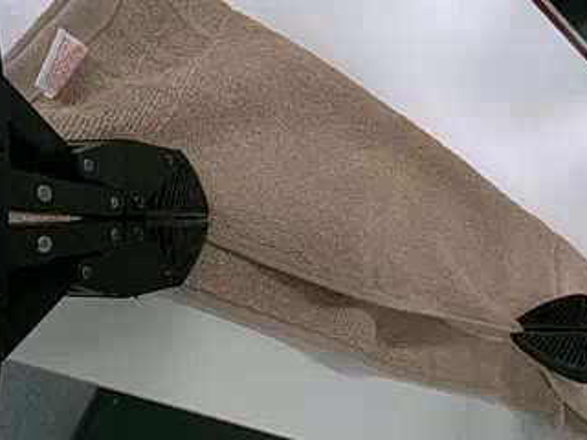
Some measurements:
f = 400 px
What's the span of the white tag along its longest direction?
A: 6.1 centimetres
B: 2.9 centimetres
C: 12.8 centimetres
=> B
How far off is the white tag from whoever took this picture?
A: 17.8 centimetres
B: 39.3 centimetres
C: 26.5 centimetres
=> A
